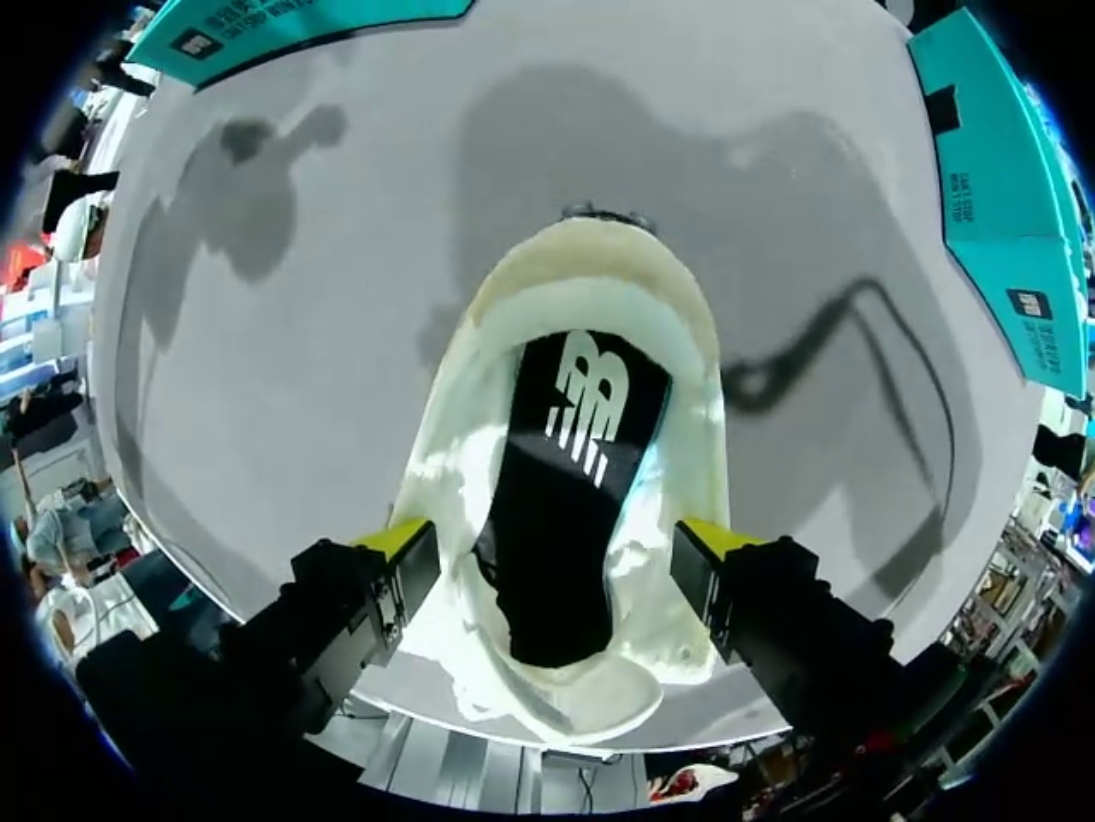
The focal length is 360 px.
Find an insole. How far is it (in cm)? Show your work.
Pixel: (603, 411)
Edge pixels: (499, 482), (620, 511)
Size in pixels = sqrt((620 - 499)^2 + (511 - 482)^2) = 124 px
Physical size ≈ 5.0 cm
Depth = focal length * physical size / size in pixels = 360 * 5.0 / 124 = 14.5 cm
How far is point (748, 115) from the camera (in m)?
0.143
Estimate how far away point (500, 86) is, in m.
0.147
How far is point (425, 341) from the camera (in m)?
0.179
